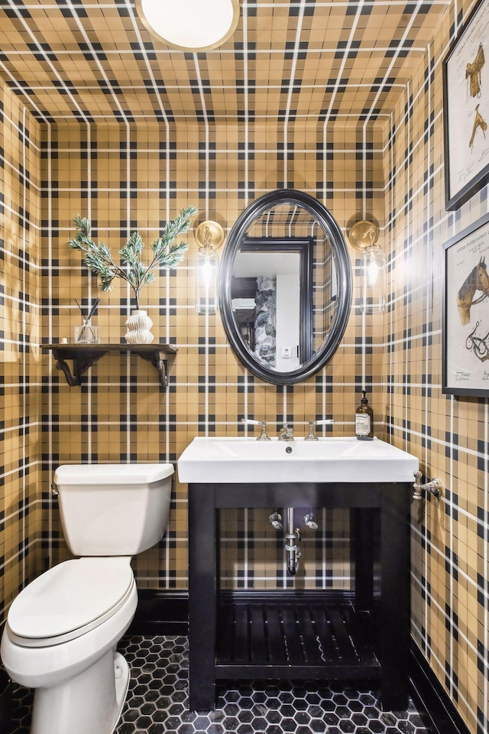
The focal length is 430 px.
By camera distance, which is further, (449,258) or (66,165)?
(66,165)

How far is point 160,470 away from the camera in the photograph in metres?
1.83

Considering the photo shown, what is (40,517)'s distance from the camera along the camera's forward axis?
2.02 metres

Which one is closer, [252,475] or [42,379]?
[252,475]

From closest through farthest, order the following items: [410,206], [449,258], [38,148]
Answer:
[449,258] < [410,206] < [38,148]

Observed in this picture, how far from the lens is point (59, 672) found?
123 centimetres

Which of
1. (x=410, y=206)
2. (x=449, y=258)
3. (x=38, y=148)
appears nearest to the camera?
(x=449, y=258)

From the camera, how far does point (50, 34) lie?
4.83ft

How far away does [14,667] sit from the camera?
1.22 metres

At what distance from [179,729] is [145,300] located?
65.5 inches

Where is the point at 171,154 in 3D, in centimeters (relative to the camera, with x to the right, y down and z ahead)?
(-35, -101, 202)

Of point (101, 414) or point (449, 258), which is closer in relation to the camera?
point (449, 258)

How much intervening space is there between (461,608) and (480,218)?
1117mm

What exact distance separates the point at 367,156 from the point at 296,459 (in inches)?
58.3

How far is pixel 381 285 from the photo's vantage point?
2.03 metres

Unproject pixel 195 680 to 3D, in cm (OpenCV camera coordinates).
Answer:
(-18, 112, 153)

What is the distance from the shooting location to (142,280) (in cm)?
193

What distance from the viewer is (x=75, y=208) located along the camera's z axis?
6.66ft

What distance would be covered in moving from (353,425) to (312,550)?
0.62 meters

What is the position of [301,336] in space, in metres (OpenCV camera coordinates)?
(0.27, -0.14, 2.00)

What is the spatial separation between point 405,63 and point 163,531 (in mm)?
2119

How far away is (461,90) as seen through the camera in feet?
4.11

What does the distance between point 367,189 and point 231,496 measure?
1.54 metres
